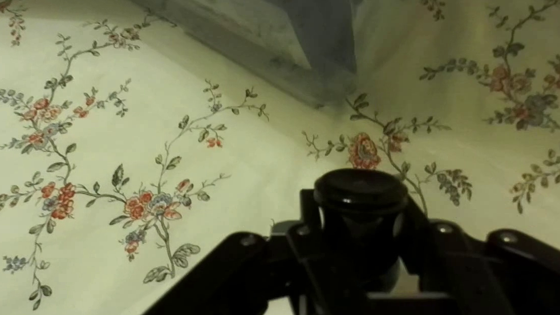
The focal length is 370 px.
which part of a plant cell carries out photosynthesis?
the chloroplast
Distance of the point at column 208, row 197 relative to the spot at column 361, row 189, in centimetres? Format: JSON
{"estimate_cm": 12.3}
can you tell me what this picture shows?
a black gripper is over a cream cloth printed with red and blue flowers and leafy stems, with a greyish translucent object near the top.
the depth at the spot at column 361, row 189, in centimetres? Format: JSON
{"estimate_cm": 14.1}
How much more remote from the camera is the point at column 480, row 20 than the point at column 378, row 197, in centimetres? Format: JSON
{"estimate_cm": 13.7}
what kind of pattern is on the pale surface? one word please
floral
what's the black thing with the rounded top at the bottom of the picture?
part of the robot's gripper
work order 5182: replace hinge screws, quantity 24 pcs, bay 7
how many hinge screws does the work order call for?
it calls for 24 hinge screws.
